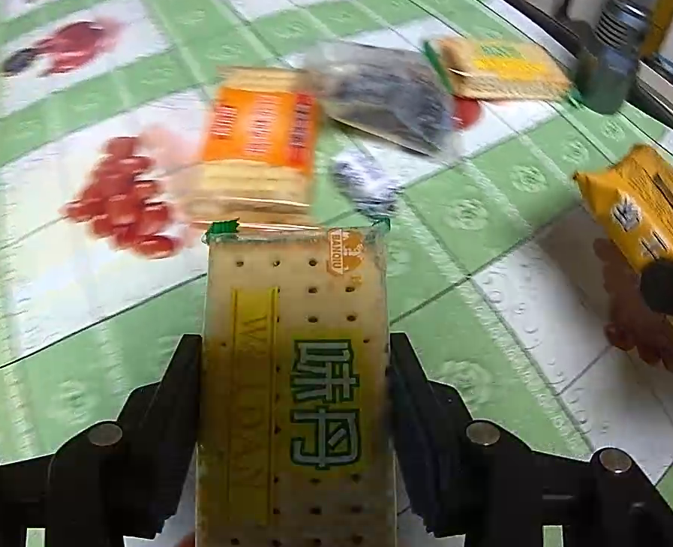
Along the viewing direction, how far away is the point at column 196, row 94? 10.3 inches
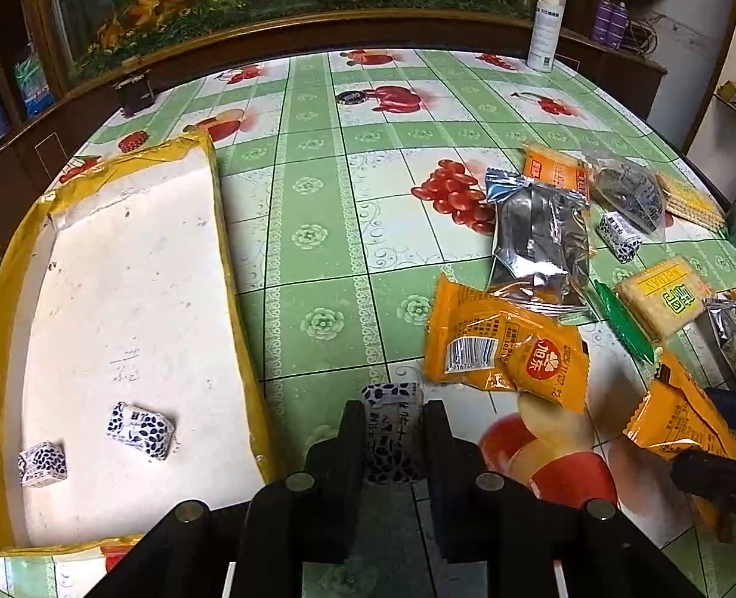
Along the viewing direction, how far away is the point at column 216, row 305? 7.8 inches
